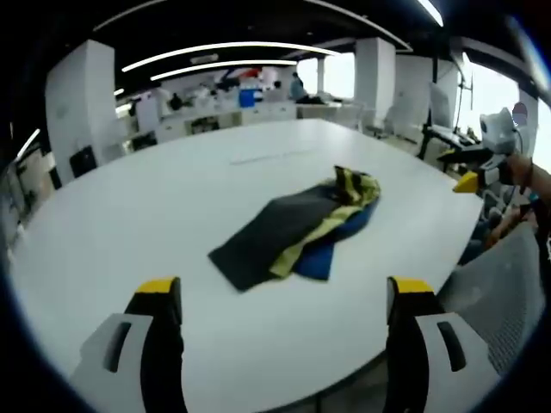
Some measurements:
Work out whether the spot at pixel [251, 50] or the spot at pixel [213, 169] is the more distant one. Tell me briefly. The spot at pixel [251, 50] is the farther one.
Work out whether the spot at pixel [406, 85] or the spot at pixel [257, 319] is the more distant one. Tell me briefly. The spot at pixel [406, 85] is the farther one.
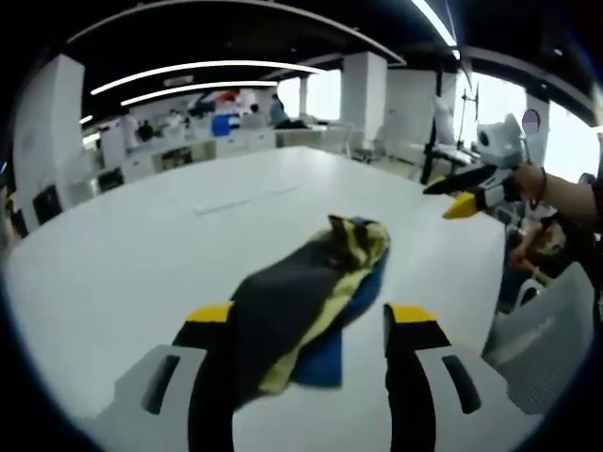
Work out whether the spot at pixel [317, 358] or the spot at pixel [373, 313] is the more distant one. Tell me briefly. The spot at pixel [373, 313] is the farther one.
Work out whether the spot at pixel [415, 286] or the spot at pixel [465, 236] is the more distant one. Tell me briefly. The spot at pixel [465, 236] is the farther one.
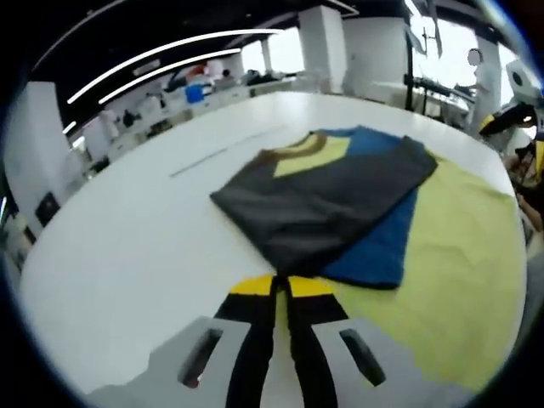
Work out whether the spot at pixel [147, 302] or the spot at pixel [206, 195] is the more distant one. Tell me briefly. The spot at pixel [206, 195] is the farther one.
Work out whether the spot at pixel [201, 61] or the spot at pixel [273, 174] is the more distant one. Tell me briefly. The spot at pixel [201, 61] is the farther one.
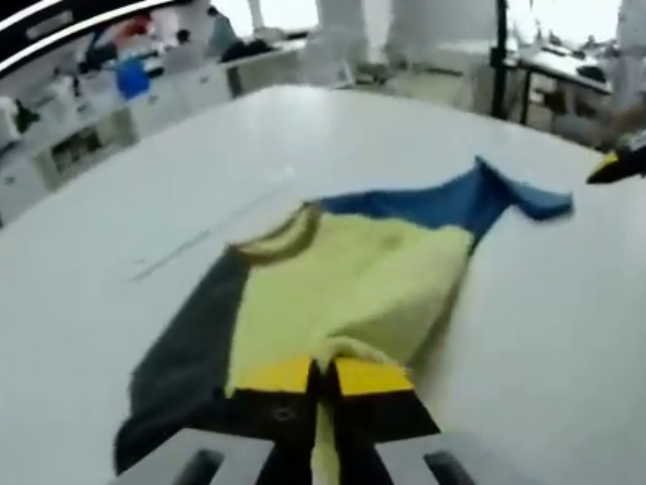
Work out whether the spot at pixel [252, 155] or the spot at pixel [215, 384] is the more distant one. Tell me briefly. The spot at pixel [252, 155] is the farther one.
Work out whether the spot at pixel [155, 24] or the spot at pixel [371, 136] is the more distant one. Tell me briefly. The spot at pixel [155, 24] is the farther one.
